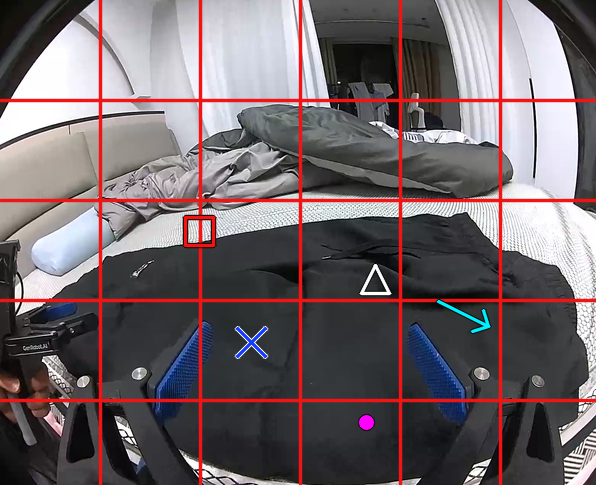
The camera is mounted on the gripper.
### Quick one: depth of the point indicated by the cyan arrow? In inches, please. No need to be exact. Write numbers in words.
five inches

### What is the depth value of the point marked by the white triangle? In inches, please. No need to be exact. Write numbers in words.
eight inches

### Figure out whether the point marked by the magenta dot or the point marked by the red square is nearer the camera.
the point marked by the magenta dot

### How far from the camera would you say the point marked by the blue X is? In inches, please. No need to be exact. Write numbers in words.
seven inches

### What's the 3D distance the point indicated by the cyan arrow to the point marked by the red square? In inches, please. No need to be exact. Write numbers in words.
twenty-seven inches

